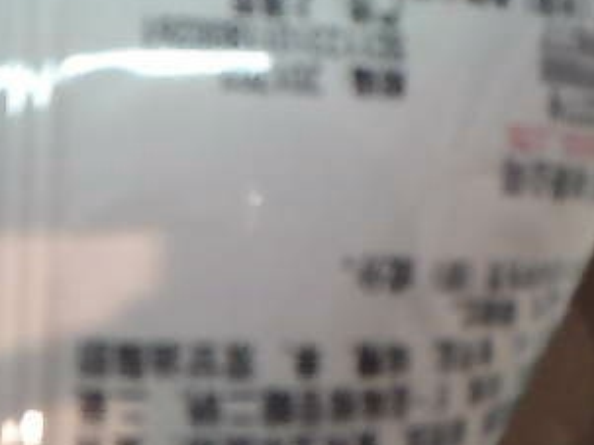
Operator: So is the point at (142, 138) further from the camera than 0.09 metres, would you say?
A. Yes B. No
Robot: B. No
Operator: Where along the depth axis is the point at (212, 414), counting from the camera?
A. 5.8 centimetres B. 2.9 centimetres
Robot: A. 5.8 centimetres
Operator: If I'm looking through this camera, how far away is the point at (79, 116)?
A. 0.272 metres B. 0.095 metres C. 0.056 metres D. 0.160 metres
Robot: C. 0.056 metres
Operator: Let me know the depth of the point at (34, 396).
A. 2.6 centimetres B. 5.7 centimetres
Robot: B. 5.7 centimetres
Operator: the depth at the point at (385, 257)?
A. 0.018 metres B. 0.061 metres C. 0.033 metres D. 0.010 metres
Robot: B. 0.061 metres
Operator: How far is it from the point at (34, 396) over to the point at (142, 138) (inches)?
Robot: 0.7 inches
